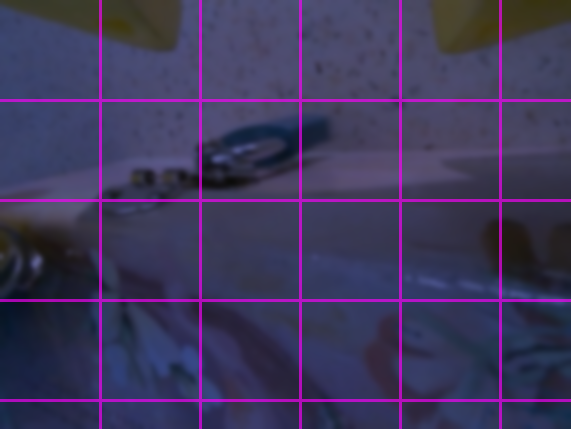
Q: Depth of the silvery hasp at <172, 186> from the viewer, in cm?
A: 10.3 cm
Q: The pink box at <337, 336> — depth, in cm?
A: 6.0 cm
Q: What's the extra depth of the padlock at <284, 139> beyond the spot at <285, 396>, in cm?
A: 5.2 cm
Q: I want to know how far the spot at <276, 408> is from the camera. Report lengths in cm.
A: 7.2 cm
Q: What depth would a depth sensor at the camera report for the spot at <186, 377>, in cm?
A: 8.6 cm
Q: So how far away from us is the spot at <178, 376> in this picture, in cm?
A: 8.7 cm
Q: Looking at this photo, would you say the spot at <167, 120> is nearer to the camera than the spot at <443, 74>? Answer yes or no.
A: no
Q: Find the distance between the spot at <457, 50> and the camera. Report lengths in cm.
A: 8.3 cm
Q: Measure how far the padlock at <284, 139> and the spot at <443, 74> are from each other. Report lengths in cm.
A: 4.7 cm
